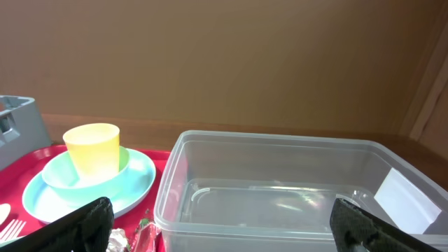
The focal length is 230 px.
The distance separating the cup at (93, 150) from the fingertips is 11.3 inches.
